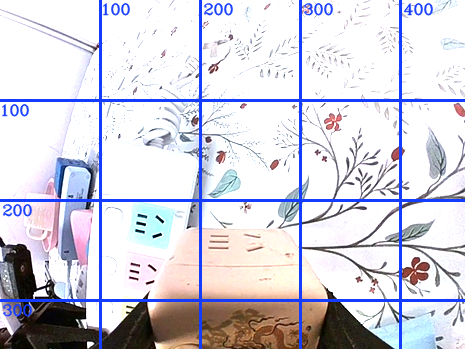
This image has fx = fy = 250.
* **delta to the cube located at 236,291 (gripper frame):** 0.00 m left, 0.03 m up and 0.02 m back
